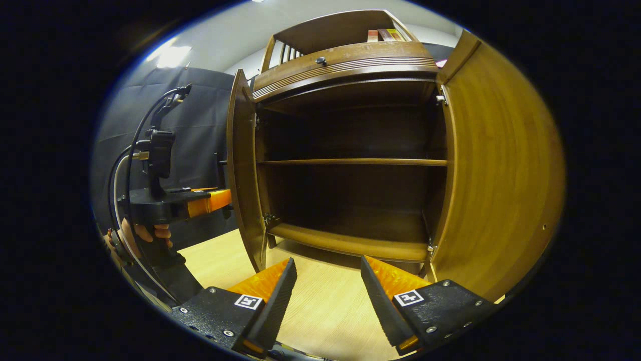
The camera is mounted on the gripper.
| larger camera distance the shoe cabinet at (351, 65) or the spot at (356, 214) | the spot at (356, 214) |
